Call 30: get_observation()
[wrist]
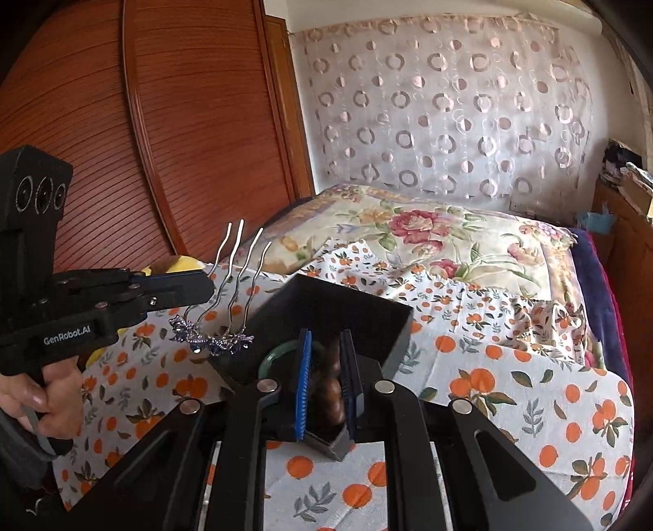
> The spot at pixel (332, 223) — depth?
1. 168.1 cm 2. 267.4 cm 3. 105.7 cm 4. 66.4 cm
3.
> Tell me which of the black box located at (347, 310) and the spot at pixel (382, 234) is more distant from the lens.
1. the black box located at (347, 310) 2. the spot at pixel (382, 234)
2.
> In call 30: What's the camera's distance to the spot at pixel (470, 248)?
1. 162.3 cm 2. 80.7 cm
2.
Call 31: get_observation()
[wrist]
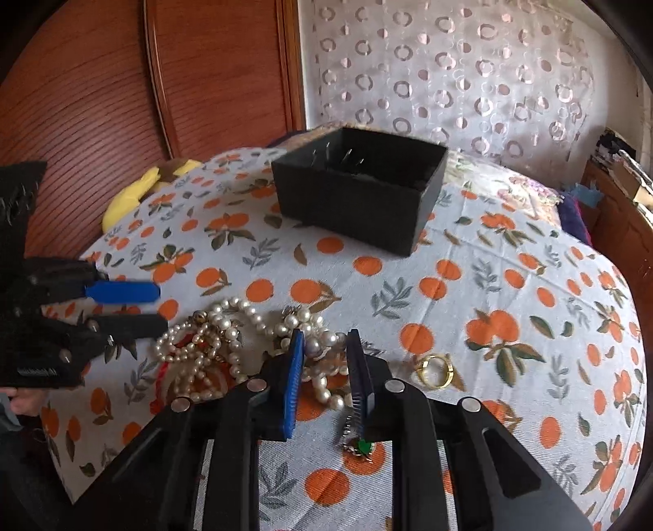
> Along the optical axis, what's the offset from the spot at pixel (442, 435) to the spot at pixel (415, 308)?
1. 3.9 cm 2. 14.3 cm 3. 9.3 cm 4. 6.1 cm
3.
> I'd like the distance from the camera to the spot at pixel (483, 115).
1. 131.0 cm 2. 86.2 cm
1.
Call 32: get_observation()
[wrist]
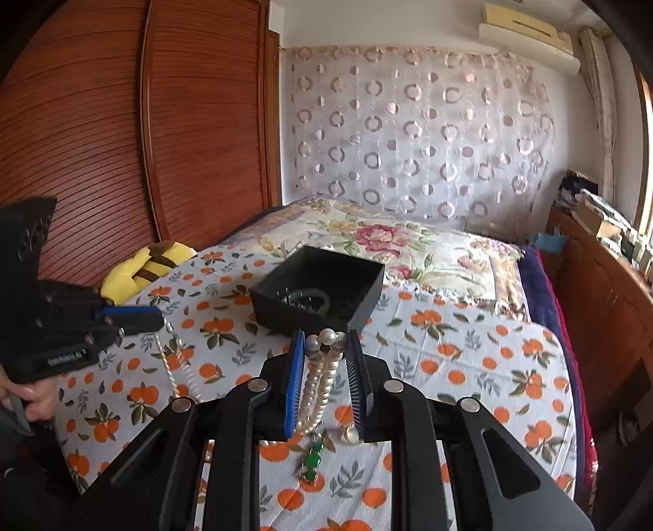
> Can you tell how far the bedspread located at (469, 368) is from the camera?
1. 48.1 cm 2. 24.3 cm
2.
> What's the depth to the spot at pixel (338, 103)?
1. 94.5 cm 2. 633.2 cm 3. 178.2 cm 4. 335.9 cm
3.
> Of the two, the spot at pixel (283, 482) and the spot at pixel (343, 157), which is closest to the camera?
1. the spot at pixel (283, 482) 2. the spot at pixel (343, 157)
1.
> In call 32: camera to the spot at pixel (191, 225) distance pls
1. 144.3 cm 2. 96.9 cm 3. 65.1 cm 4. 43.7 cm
2.
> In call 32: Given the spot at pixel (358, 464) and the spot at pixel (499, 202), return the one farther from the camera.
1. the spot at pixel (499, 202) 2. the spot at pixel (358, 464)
1.
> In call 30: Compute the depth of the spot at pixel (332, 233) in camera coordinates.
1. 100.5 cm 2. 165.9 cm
1.
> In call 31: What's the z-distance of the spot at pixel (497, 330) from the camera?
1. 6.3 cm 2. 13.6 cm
2.
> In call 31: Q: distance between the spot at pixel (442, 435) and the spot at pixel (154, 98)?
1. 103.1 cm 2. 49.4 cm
1.
